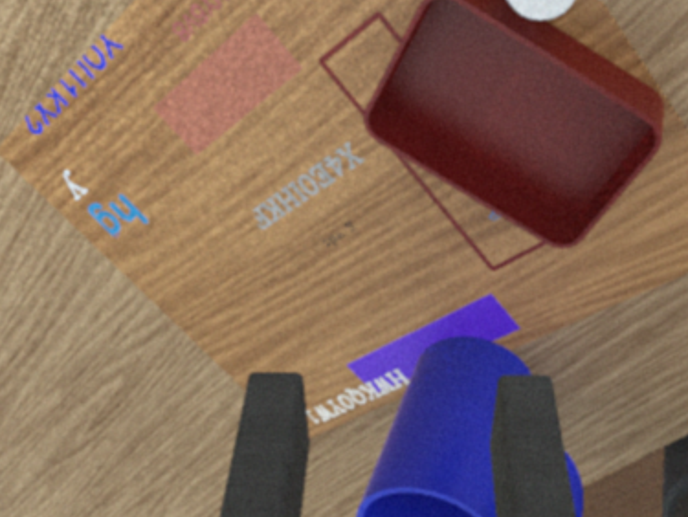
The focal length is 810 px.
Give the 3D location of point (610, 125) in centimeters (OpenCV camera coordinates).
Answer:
(11.3, -5.7, 33.7)

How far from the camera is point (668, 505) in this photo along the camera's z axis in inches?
16.82

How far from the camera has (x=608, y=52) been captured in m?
0.323

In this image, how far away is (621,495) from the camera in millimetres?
1381

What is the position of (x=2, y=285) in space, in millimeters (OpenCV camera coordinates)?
(-217, 18, 542)

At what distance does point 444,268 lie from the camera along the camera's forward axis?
413 mm

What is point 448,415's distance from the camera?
1.268 feet

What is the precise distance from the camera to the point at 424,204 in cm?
39.5

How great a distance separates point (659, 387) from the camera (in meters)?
0.411

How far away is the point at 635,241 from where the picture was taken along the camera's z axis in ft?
1.202
